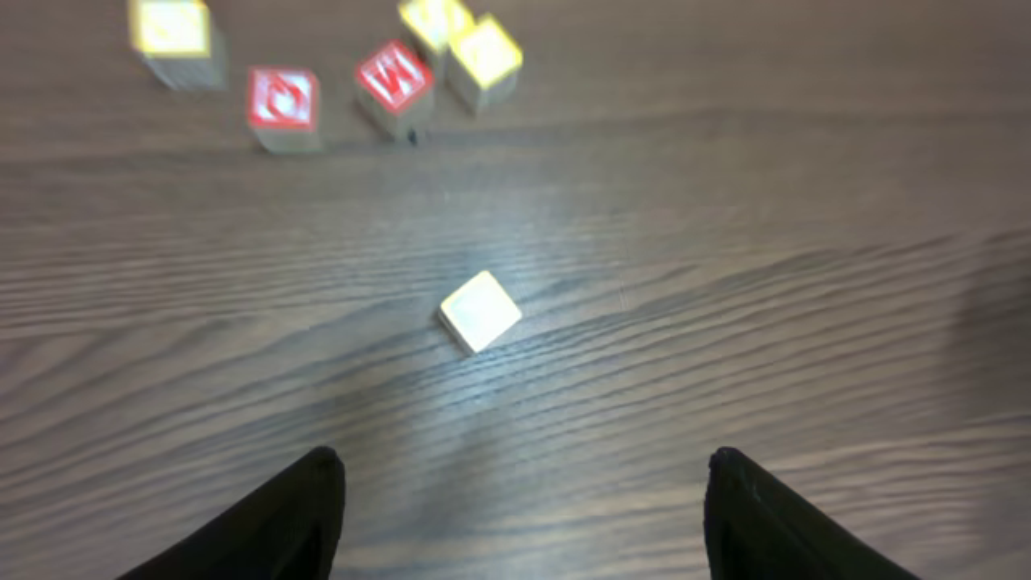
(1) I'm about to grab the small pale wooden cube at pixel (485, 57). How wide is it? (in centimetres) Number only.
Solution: 4.2
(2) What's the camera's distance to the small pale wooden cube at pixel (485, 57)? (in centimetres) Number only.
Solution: 27.3
